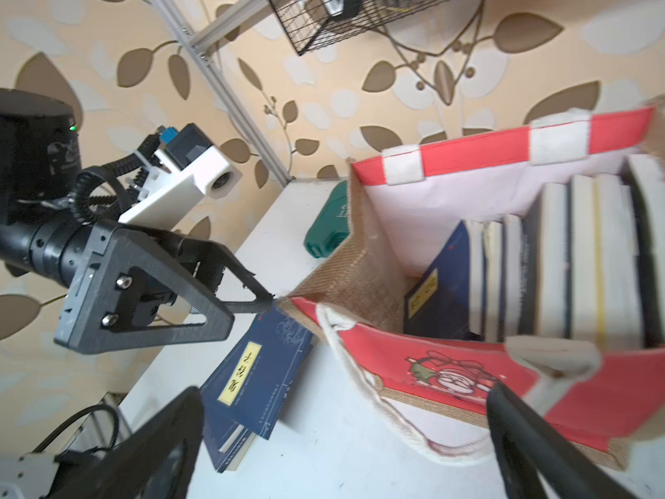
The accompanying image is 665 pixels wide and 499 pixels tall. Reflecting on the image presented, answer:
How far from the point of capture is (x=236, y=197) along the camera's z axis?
884 millimetres

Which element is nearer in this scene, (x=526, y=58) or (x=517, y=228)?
(x=517, y=228)

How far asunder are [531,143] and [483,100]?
12.05 inches

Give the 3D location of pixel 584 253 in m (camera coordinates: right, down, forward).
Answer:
(0.170, 0.002, 0.184)

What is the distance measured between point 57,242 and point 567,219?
36.4 centimetres

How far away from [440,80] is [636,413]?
498mm

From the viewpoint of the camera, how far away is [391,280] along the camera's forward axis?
37.5 centimetres

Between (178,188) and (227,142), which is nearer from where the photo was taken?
(178,188)

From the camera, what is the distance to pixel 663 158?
184mm

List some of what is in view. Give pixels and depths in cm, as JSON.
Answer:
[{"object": "green case", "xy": [328, 229], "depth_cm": 59.2}]

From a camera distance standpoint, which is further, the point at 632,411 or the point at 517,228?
the point at 517,228

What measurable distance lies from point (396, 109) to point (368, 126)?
0.275 feet

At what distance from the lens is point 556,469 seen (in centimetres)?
6.4

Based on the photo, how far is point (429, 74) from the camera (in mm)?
494

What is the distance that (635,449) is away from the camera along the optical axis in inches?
9.99

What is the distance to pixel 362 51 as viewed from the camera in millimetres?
525

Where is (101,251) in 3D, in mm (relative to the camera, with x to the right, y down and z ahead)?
(-132, 1, 163)

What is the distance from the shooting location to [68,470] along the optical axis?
0.430 metres
